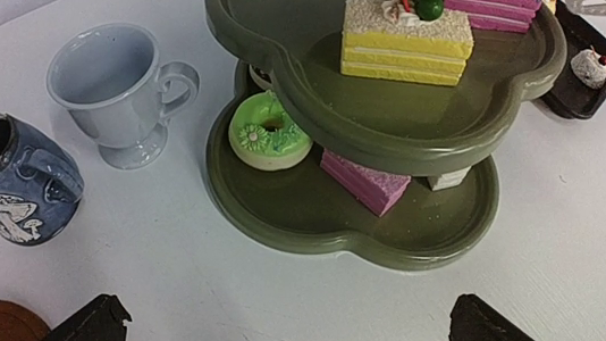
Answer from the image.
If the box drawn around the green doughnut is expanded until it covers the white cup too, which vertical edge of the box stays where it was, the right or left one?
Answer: Right.
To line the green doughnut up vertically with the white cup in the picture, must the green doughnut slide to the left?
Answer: Yes.
